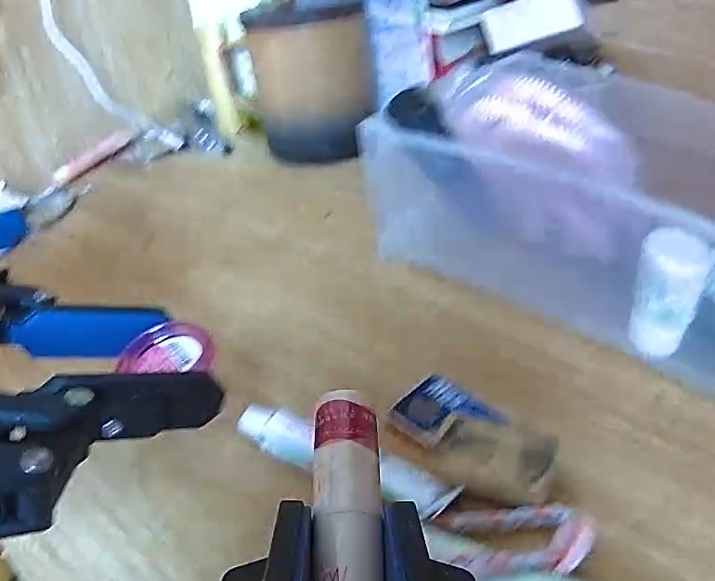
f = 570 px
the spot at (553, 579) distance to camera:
14 centimeters
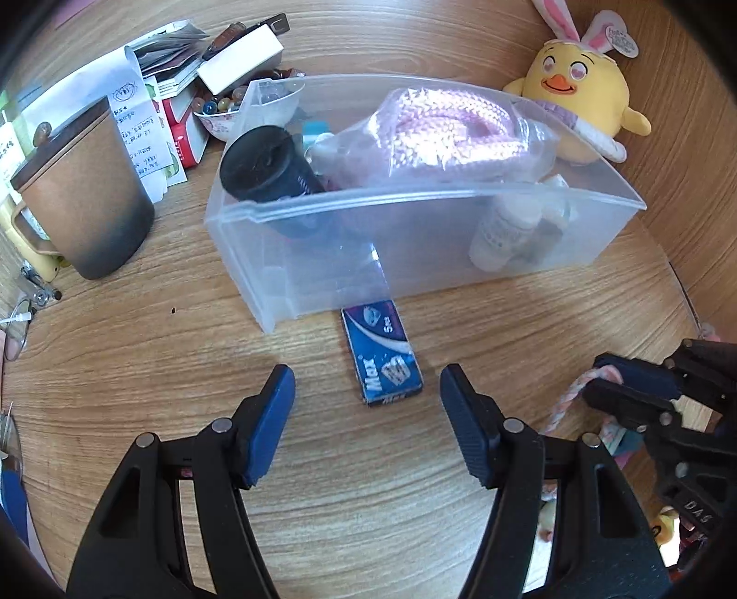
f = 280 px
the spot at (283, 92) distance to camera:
16 centimeters
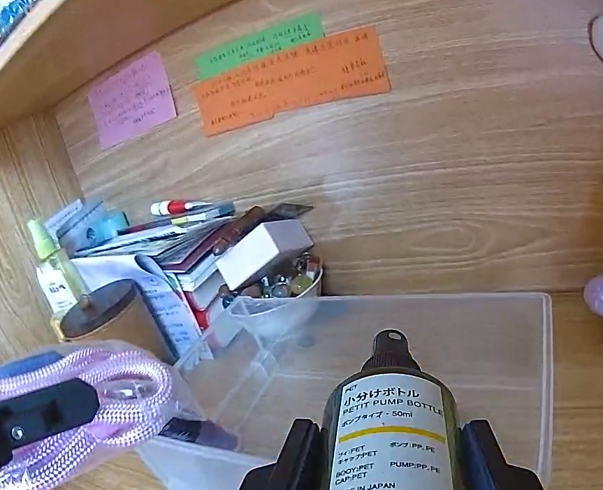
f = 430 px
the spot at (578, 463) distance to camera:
20 centimeters
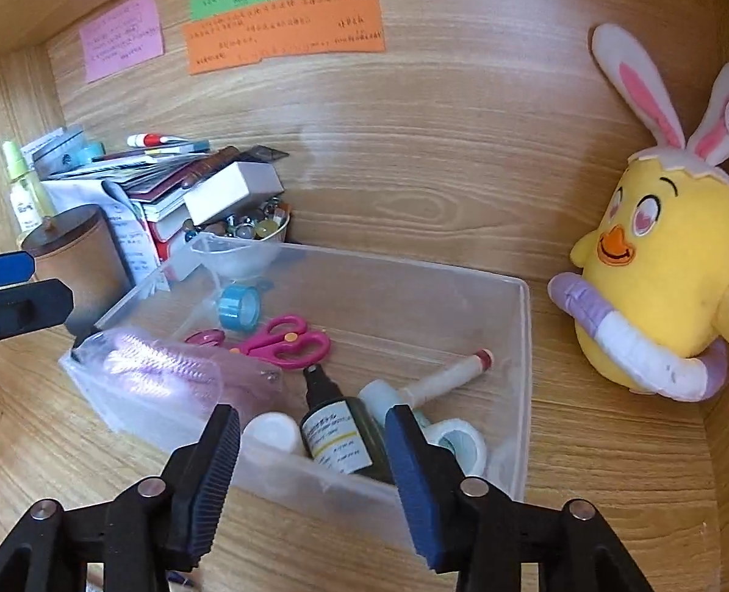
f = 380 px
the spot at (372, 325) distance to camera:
30 centimeters
